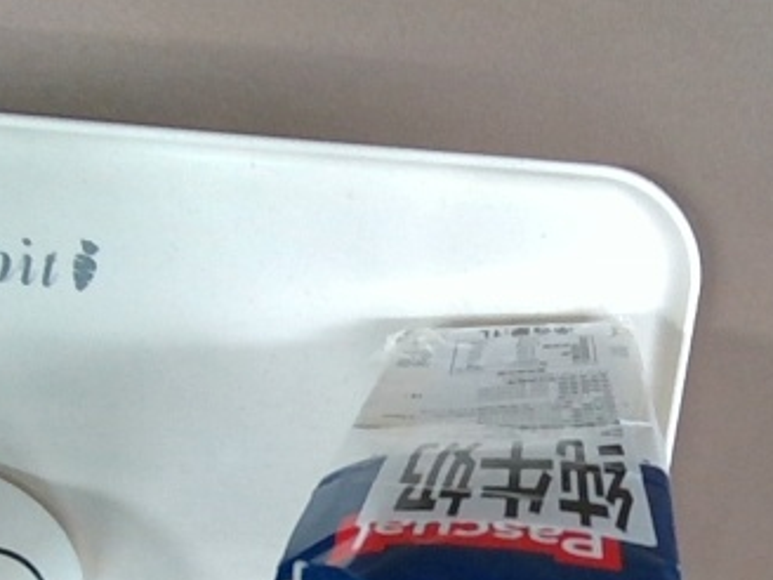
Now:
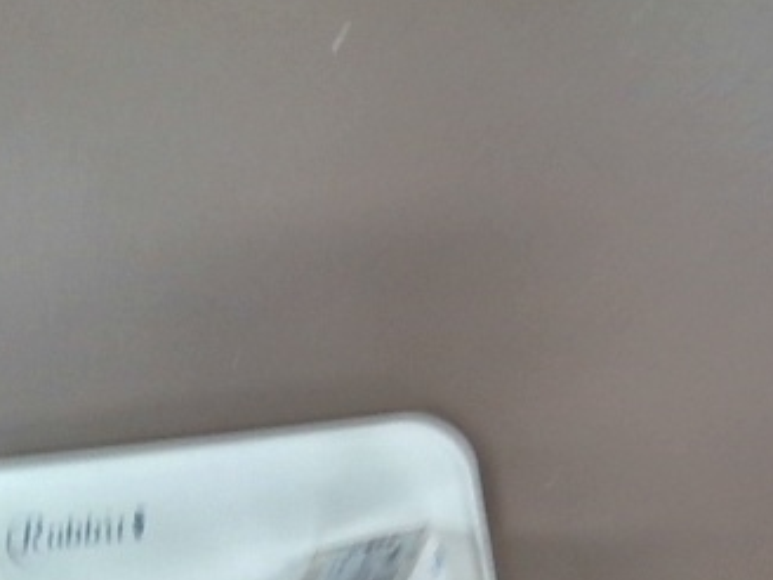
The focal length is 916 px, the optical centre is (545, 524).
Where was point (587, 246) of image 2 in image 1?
out of view
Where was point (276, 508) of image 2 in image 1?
[339, 277]
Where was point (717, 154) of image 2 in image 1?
out of view
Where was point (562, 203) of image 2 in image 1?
out of view
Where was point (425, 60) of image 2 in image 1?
out of view
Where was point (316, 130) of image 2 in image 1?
out of view
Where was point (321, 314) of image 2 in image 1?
out of view
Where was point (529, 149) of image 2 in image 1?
out of view
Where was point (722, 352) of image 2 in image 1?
out of view
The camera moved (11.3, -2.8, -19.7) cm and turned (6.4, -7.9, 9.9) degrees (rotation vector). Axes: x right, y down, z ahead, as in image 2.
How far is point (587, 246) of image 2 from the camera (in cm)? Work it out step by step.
In image 1: out of view, so can't triangulate
Estimated depth ≈ 44.2 cm
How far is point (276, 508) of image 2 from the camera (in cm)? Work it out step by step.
In image 1: (339, 277)
Lens distortion: small
Without the rotation = (339, 277) rotated by (-6.4, 7.9, -9.9) degrees = (442, 414)
Disparity in x = 442 - 276 = 166 px
Pixels from centre = 442 - 545 = -103 px
Depth = (focal length * move right - pixels from centre * move ahead) / disparity = (916 * 11.3 - (-103) * (-19.7)) / 166 = (10350.8 - 2029.1) / 166 = 8321.7 / 166 = 50.1 cm
